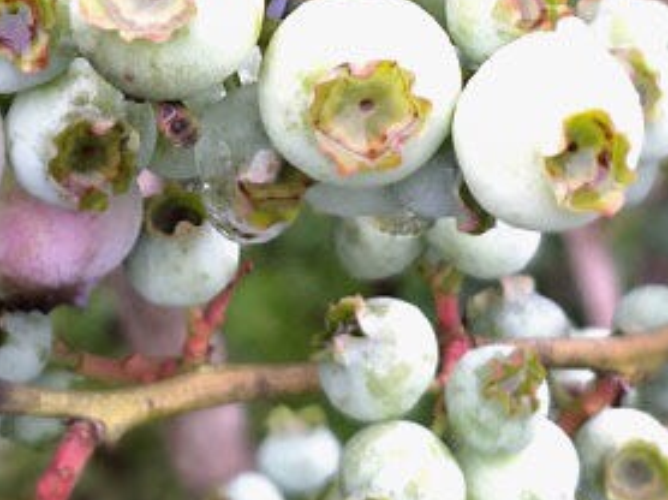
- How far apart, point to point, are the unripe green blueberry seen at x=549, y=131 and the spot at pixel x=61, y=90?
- 3 cm
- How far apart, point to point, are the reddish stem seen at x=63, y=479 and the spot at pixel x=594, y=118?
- 5 cm
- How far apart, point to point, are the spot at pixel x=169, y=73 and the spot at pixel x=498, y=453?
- 4 cm
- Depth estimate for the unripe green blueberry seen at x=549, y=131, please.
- 18 cm
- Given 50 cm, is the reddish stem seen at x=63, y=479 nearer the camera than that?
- yes
